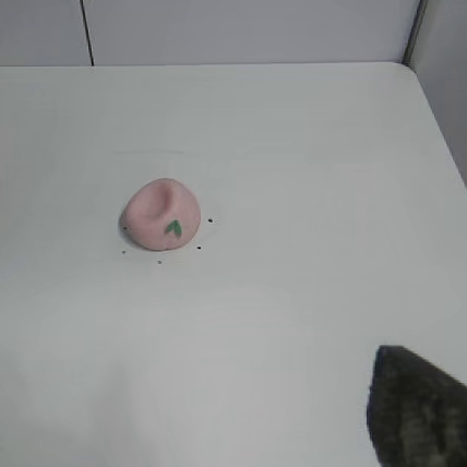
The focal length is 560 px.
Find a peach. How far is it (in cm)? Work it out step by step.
Location: (159, 216)
Edge pixels: (135, 245), (190, 190)
Size in the image = √((190 − 135)² + (245 − 190)²) = 78 px
Actual size ≈ 6.7 cm
Distance from the camera = focal length × actual size ÷ size in the image = 560 × 6.7 ÷ 78 = 48.1 cm
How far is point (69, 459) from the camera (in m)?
0.36
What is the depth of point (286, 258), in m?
0.47
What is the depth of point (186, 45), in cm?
68.4
